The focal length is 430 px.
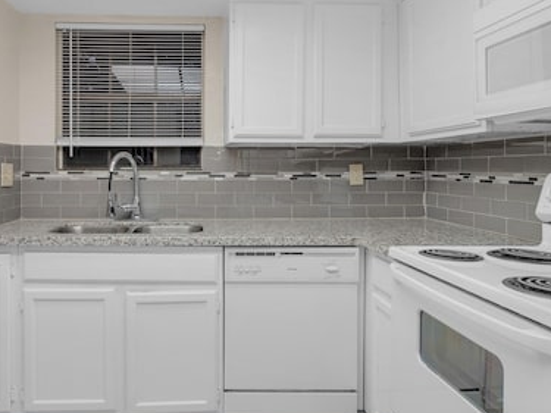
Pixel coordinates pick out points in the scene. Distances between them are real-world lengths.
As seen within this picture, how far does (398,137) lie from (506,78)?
0.88 metres

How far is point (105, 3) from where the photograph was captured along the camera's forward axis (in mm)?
2171

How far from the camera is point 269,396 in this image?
2.05 meters

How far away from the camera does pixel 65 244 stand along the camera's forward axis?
1798 mm

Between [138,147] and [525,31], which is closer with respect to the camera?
[525,31]

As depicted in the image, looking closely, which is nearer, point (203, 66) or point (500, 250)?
point (500, 250)

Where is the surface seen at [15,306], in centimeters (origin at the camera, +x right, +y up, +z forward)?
(-118, -46, 179)

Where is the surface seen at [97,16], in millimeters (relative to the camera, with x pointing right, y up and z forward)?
(-1070, 1141, 2360)

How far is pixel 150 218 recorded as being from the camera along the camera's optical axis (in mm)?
2488

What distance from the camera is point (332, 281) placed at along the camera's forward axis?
206cm

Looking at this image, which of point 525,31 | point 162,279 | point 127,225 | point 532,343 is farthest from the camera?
point 127,225

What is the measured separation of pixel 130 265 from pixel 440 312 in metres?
1.24

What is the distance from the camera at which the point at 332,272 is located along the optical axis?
2054 millimetres

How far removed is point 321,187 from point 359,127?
469 mm

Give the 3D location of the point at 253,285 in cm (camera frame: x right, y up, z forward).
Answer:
(-12, -36, 200)

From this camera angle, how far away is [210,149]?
2581 mm

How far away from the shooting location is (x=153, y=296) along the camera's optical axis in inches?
74.7

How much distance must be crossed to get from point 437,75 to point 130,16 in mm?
1713

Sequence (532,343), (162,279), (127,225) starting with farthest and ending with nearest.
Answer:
(127,225), (162,279), (532,343)

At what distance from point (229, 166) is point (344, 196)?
0.72m

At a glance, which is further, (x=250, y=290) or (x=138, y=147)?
(x=138, y=147)

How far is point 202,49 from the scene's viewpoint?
254 cm

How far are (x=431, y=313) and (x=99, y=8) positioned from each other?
7.27ft
